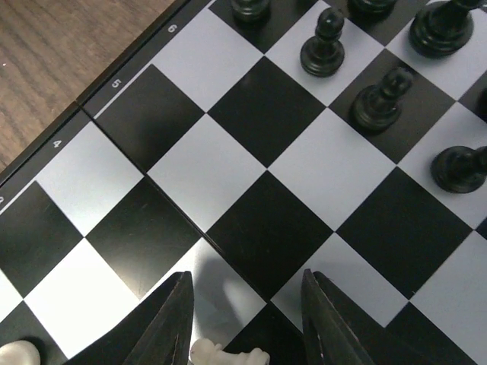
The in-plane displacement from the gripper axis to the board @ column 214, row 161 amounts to 1.2cm left and 3.2cm up.
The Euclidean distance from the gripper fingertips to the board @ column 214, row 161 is 4.6cm.
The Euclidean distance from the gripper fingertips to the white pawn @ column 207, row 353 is 2.5cm.
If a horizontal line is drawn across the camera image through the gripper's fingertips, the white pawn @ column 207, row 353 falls below it.
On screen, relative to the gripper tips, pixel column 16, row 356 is lower.
